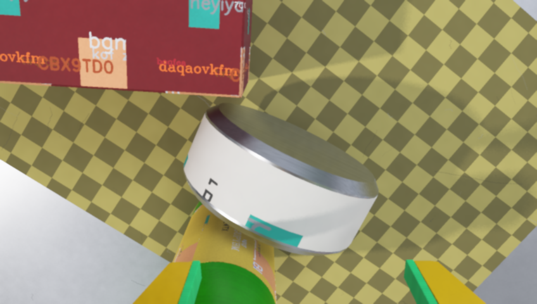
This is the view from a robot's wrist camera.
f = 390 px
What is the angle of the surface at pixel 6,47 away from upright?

around 90°

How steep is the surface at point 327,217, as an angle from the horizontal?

around 22°

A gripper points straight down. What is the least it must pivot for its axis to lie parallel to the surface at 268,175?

around 72°

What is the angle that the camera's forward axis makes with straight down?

around 15°

